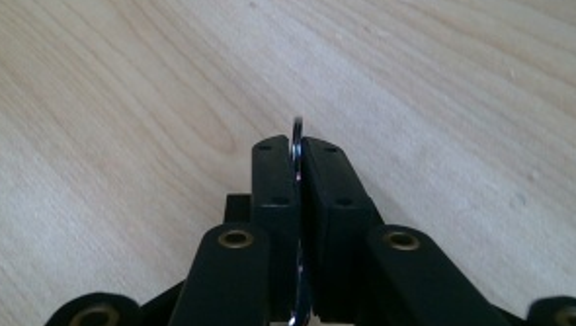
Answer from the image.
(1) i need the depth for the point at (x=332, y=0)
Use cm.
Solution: 15 centimetres.
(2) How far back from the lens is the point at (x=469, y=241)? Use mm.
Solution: 126 millimetres.
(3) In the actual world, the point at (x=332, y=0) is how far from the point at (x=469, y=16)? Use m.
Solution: 0.05 metres.
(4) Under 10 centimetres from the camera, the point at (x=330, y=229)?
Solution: Yes.
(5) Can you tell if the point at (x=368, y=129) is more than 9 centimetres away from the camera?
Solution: Yes.
